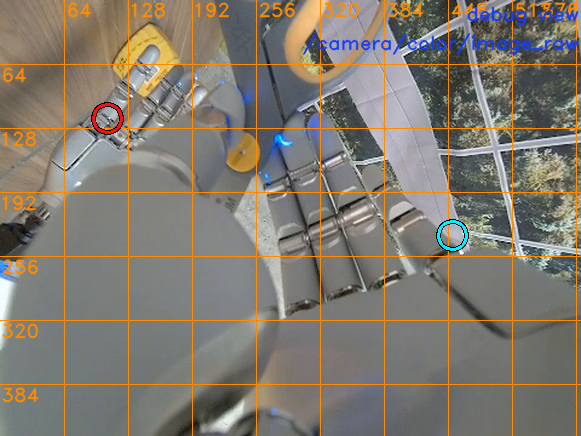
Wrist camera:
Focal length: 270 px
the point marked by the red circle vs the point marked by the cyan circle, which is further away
the point marked by the cyan circle

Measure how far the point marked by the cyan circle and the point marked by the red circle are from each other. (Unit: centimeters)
72.7 centimeters

